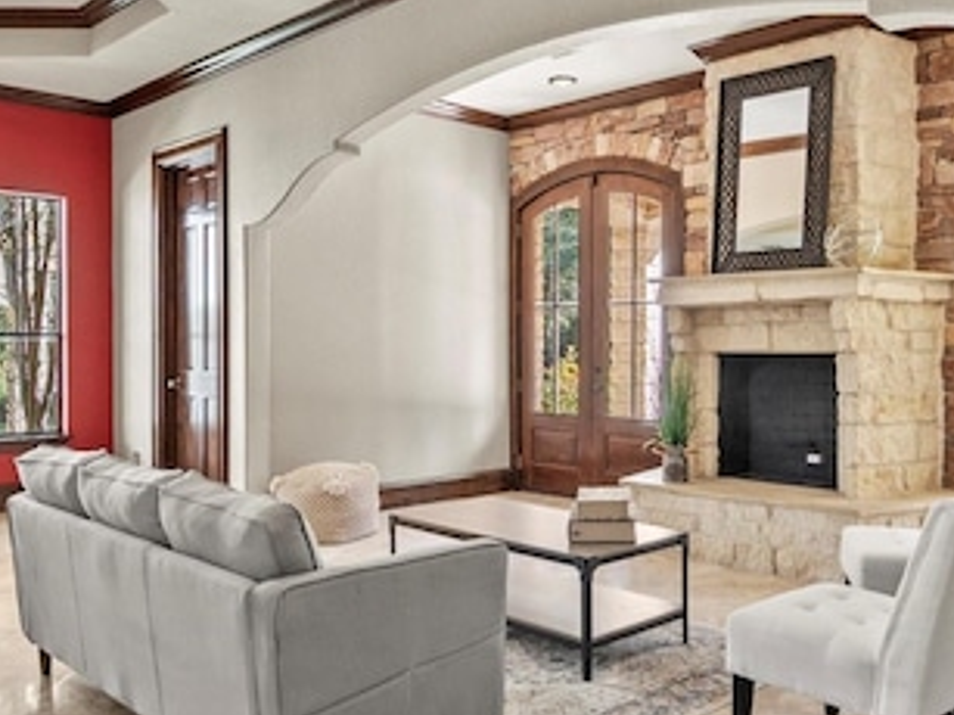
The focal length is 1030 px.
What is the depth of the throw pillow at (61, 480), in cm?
346.4
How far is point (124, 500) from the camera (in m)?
3.048
